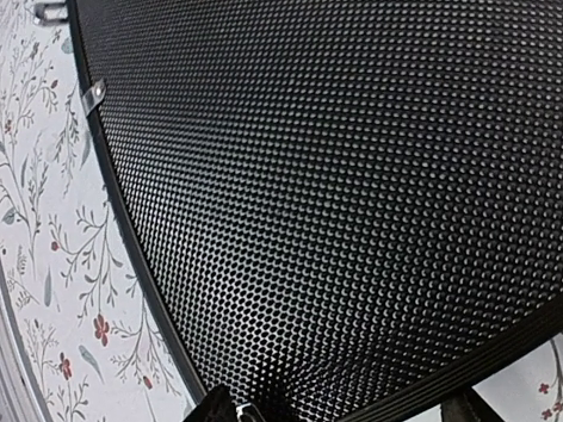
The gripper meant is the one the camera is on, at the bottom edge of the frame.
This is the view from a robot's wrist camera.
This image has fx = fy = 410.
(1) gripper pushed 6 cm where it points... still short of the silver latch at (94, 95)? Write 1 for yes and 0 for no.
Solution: 1
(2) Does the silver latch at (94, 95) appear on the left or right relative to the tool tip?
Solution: Left, as far as I can tell.
